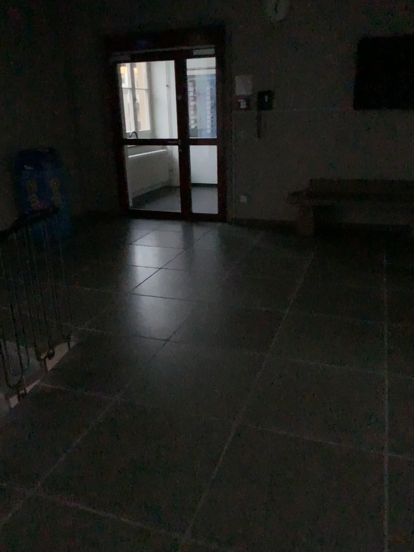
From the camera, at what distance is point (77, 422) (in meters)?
2.29

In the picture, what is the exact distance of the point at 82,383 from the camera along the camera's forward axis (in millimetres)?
2623

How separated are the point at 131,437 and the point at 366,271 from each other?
280cm

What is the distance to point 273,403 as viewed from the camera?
239cm

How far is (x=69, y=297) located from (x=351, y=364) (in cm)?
232

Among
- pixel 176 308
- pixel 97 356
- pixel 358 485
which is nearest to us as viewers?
pixel 358 485

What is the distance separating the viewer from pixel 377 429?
2180 mm

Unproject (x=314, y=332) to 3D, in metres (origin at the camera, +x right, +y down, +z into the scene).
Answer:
(0.74, 0.42, 3.11)

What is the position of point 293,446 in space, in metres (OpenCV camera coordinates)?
(0.40, 0.80, 2.08)

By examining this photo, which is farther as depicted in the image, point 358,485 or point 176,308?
point 176,308

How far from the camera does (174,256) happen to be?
4.78 meters

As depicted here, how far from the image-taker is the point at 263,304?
3.59 metres

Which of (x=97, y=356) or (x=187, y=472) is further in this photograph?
(x=97, y=356)

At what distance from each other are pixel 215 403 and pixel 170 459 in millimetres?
453

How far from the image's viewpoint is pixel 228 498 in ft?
5.94

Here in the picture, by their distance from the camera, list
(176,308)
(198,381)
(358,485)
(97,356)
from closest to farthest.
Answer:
1. (358,485)
2. (198,381)
3. (97,356)
4. (176,308)

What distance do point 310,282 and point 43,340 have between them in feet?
7.30

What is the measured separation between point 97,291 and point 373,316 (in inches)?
88.8

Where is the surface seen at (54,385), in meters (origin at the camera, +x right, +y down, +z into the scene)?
(-0.87, 0.66, 2.61)

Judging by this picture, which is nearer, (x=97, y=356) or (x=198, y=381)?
(x=198, y=381)

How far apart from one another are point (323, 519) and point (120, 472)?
85 centimetres

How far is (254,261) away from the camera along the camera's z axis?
4574 millimetres

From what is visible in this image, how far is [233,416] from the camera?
2.30 metres
